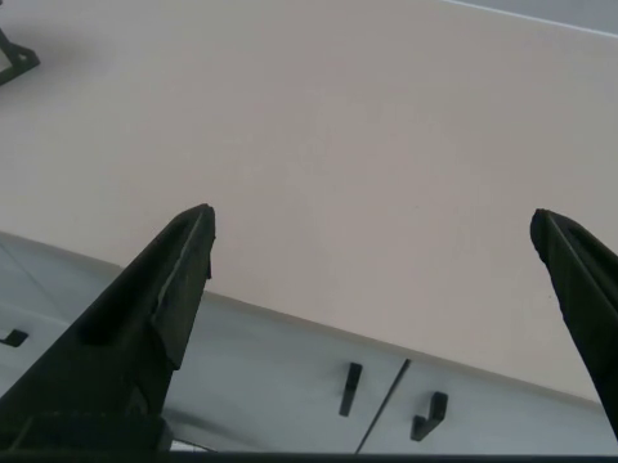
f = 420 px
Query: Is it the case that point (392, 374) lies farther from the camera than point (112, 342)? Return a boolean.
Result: true
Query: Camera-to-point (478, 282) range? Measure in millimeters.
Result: 340 mm
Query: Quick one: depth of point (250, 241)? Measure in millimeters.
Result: 364 mm
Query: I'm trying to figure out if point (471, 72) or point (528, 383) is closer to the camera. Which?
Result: point (528, 383)
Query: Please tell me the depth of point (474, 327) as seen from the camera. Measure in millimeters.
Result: 318 mm
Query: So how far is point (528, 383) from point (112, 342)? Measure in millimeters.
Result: 306 mm
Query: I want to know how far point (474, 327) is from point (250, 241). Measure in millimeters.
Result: 196 mm
